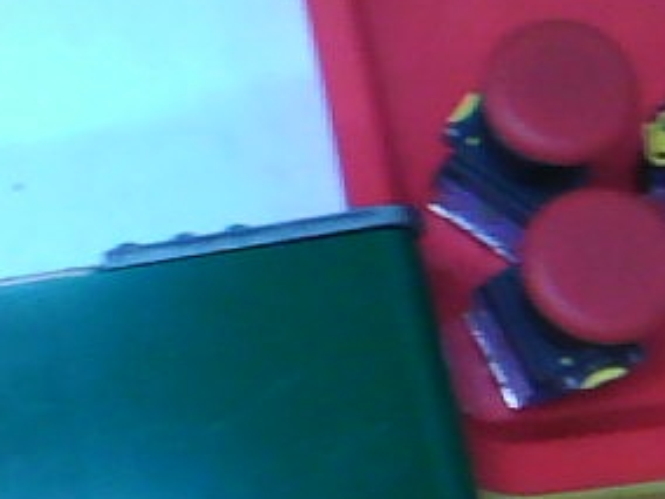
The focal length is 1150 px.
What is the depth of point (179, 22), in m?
0.38
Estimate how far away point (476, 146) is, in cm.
31.7
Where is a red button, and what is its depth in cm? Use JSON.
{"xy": [600, 256], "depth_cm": 27.0}
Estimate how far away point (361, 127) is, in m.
0.33
